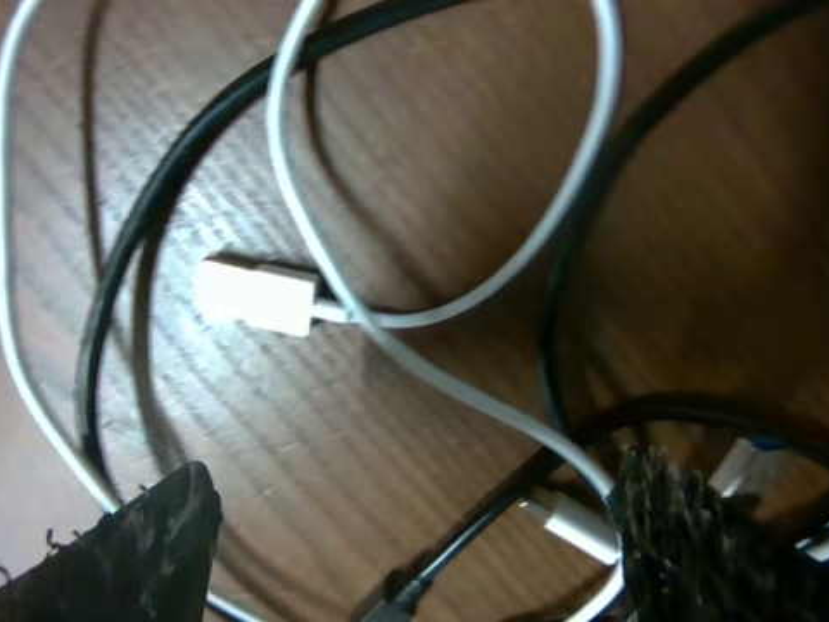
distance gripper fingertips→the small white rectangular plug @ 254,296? I estimate 2.3 in.
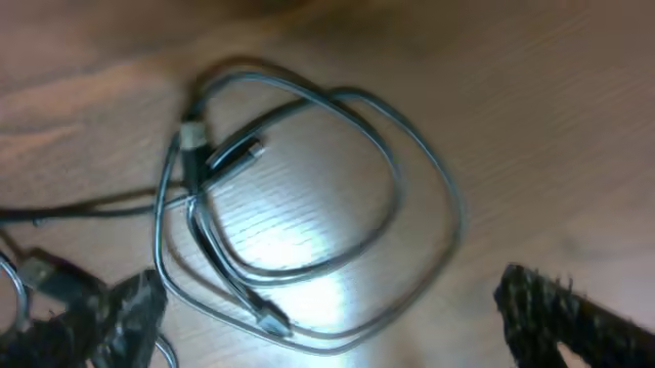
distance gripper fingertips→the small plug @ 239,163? I estimate 4.1 in.
